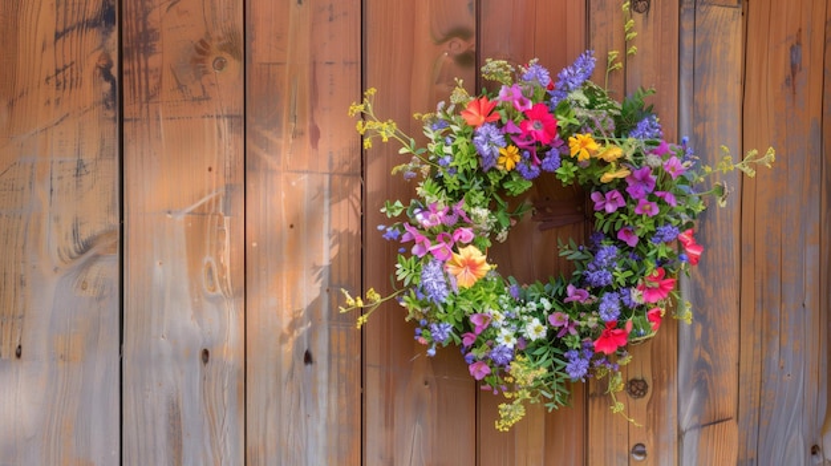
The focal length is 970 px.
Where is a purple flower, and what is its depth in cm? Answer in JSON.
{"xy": [572, 76], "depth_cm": 104.5}
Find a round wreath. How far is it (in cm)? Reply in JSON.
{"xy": [485, 214], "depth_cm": 104.1}
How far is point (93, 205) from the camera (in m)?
1.145
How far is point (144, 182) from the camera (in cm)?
114.4
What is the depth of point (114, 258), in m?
1.146
